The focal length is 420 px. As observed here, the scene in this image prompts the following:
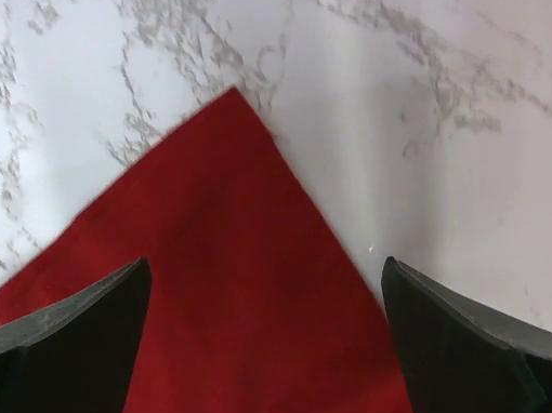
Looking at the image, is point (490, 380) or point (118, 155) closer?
point (490, 380)

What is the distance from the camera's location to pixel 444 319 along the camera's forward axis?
9.8cm

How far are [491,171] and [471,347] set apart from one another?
82 millimetres

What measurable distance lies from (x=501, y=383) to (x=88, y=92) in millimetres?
157

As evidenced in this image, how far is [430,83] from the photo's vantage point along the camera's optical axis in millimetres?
145

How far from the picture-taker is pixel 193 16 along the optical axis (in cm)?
14.9

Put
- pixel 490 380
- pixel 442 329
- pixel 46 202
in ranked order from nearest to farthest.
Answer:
pixel 490 380 < pixel 442 329 < pixel 46 202

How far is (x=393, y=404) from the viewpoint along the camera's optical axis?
158 mm

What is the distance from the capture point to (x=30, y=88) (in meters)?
0.159

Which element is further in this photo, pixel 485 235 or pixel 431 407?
pixel 485 235

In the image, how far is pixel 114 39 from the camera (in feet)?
0.503

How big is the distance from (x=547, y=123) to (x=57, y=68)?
17.5cm

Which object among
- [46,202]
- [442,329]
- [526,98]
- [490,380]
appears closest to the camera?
[490,380]

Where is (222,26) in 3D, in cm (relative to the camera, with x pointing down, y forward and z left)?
(-6.3, 14.9, 1.9)

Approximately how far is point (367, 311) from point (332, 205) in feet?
0.135

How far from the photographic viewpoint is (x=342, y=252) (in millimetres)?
154

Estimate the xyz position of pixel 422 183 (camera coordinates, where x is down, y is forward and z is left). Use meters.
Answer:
(-0.008, 0.149, -0.051)

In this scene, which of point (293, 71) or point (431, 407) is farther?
point (293, 71)

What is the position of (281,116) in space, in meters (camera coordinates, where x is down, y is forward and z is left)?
(-0.032, 0.151, -0.002)

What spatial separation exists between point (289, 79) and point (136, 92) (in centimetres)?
5.6

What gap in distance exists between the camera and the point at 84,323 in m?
0.098

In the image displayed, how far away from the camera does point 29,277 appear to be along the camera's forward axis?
0.169 meters

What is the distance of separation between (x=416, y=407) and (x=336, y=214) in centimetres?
6.7
